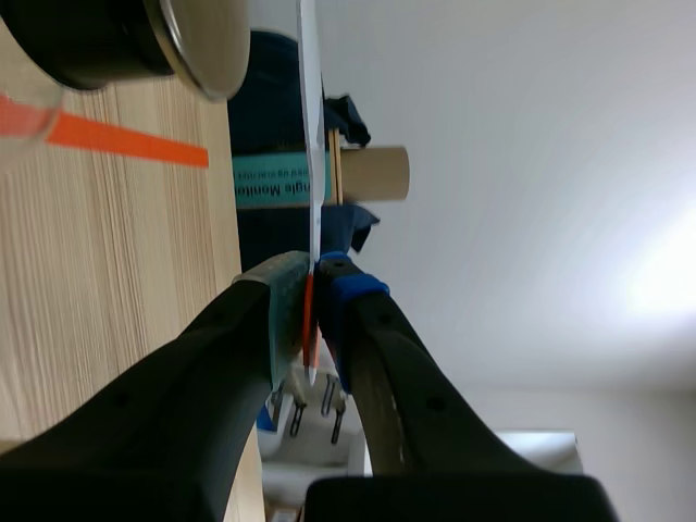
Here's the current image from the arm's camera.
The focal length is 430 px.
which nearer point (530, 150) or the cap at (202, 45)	The cap at (202, 45).
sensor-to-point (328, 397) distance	2.07 m.
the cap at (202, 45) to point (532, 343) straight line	1.96 m.
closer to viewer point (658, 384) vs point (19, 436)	Point (19, 436).
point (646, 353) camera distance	1.82 m.
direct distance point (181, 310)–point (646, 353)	2.06 m.
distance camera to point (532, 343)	1.84 m.
